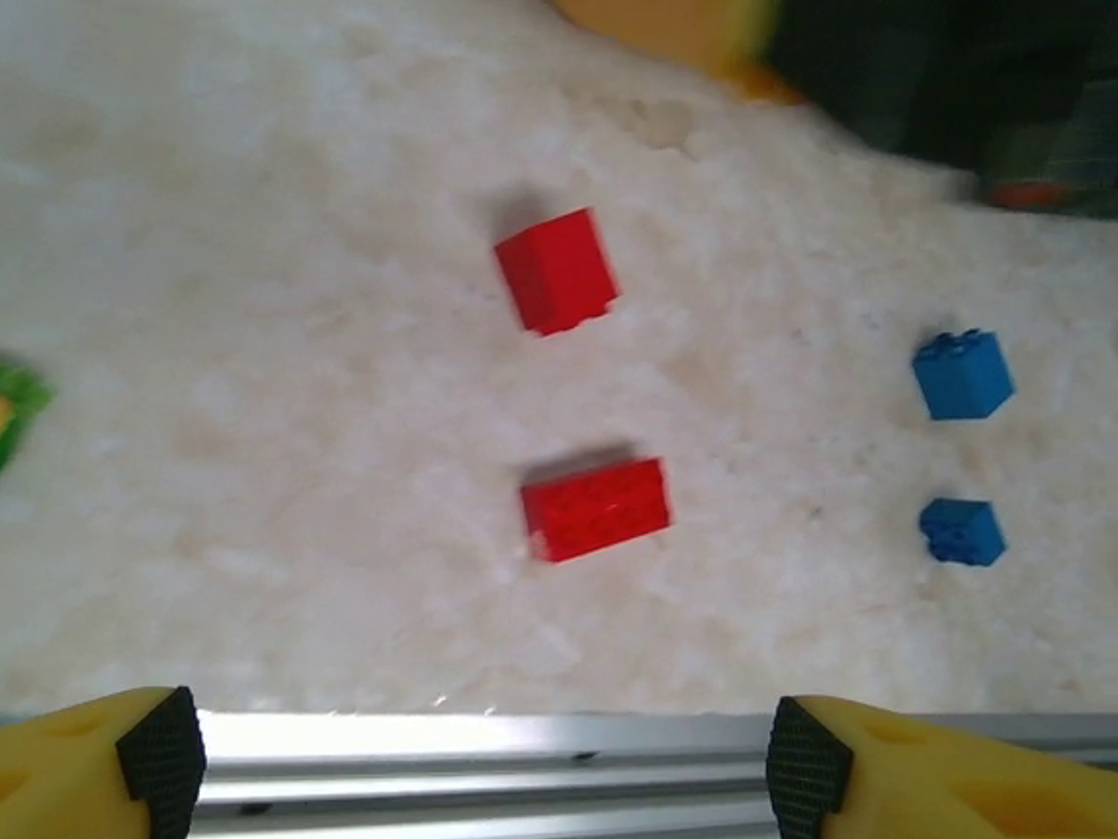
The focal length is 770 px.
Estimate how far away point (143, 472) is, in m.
0.268
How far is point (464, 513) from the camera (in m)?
0.320
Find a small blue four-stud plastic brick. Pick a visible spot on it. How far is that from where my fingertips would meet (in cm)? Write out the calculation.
Where the fingertips would meet: pixel (486, 729), depth ≈ 9.4 cm
Small blue four-stud plastic brick: pixel (958, 368), depth ≈ 41.5 cm
Forward = object depth − fingertip depth = 41.5 − 9.4 = 32.1 cm
Right of the fingertips ≈ 26.0 cm
Down from the fingertips ≈ -7.8 cm
Straight-line distance = √(forward² + right² + down²) = √(32.1² + 26.0² + (-7.8)²) = 42.0 cm
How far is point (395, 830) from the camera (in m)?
0.309
